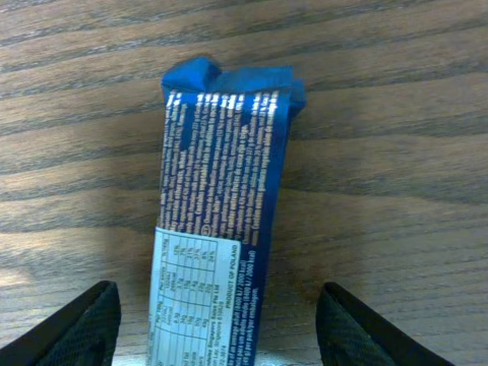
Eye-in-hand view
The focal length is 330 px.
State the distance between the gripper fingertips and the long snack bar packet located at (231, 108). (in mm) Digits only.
54

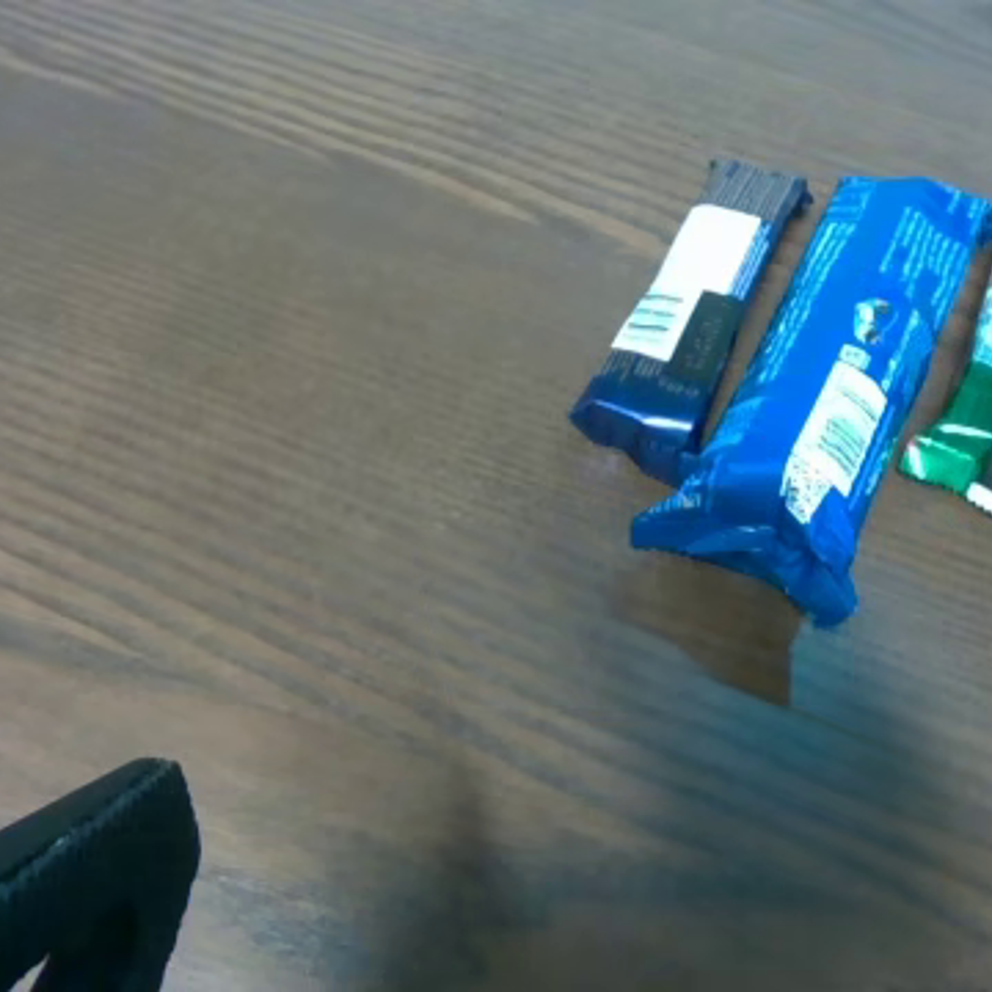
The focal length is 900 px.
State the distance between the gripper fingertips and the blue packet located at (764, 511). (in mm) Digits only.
122

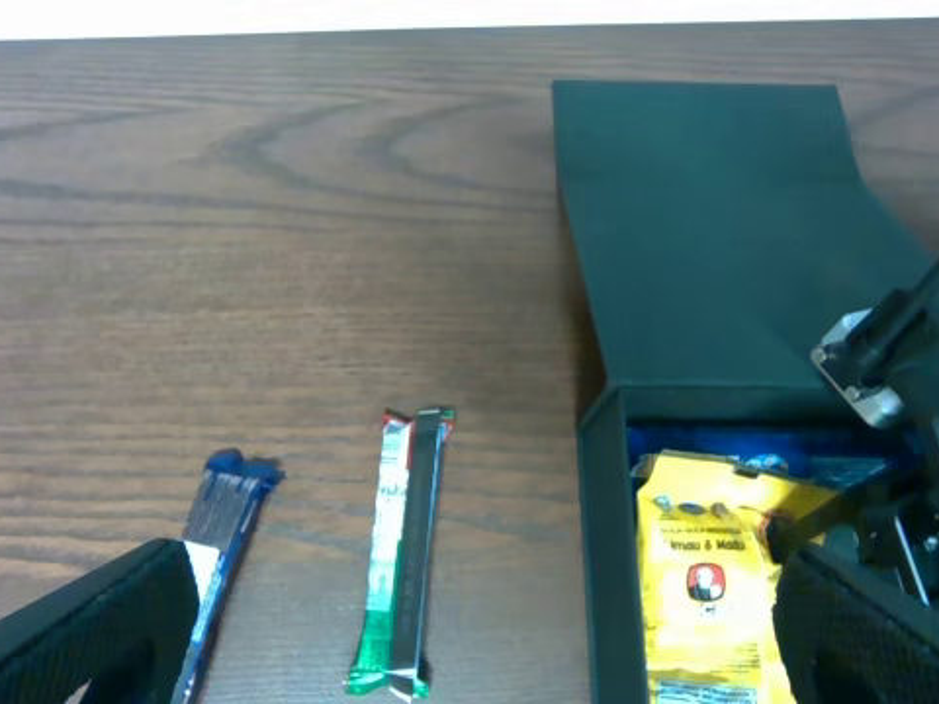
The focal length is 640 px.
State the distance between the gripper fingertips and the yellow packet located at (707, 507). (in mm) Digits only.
240

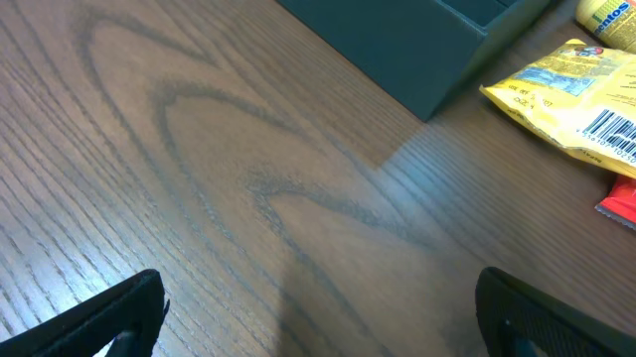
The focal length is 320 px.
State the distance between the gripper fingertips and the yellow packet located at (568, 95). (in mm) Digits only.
221

